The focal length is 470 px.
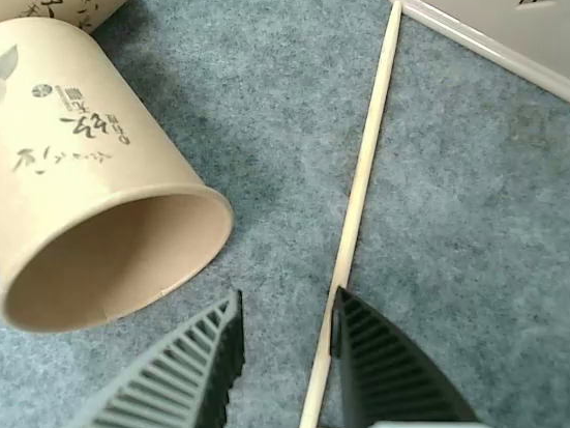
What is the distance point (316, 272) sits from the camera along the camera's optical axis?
0.155 meters

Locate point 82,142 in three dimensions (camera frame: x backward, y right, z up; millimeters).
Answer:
(-114, -49, 17)

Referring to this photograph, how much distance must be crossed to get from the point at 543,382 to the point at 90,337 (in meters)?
0.146

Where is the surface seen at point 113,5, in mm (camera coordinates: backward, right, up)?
(-164, -59, 71)

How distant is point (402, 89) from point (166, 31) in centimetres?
8.9

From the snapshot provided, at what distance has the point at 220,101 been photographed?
0.168 m

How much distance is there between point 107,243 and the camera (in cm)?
15.6

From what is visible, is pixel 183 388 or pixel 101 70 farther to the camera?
pixel 101 70

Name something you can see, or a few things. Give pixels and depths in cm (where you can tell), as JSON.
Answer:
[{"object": "single chopstick", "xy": [363, 184], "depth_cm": 15.5}, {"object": "paper cup", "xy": [90, 216]}]

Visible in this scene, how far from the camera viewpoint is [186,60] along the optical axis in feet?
0.567

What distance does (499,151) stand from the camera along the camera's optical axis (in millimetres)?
157

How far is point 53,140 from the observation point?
11.4cm

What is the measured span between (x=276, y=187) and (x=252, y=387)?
6.6 centimetres

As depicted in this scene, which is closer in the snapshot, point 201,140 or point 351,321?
point 351,321

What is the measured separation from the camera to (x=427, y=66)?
16.3cm

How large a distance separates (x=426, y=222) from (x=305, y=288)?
45 mm

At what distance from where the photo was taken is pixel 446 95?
6.33 inches
